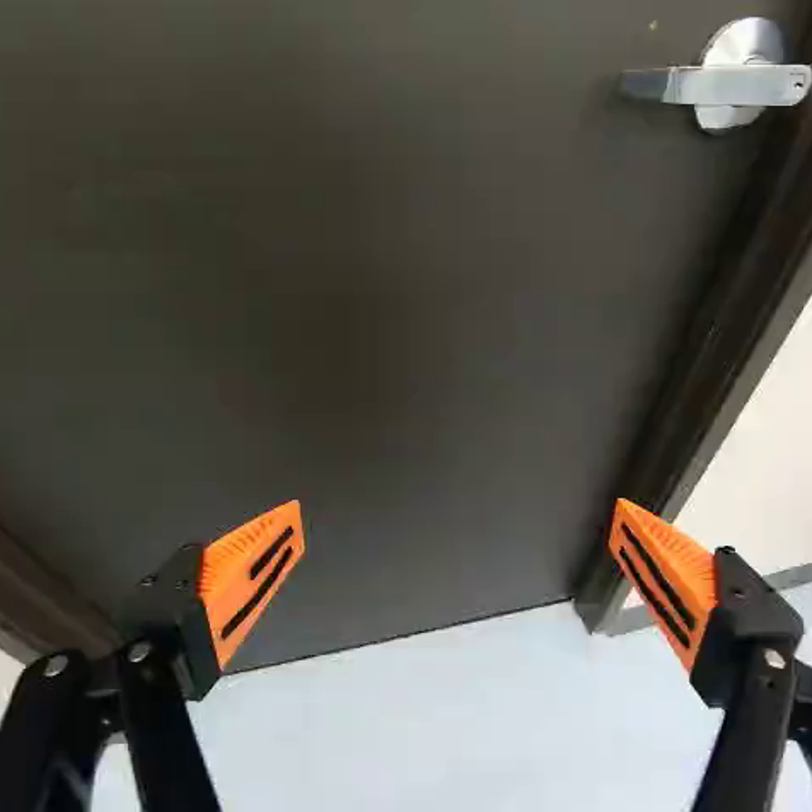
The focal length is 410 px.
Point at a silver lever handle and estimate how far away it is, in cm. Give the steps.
Pixel: (739, 86)
Edge pixels: (621, 81), (809, 85)
Apparent span = √((809 − 621)² + (85 − 81)²) = 188 px
True span ≈ 14.3 cm
Depth = focal length × true span / apparent span = 410 × 14.3 / 188 = 31.2 cm
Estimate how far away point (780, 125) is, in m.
0.38
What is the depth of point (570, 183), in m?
0.38
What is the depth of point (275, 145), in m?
0.32
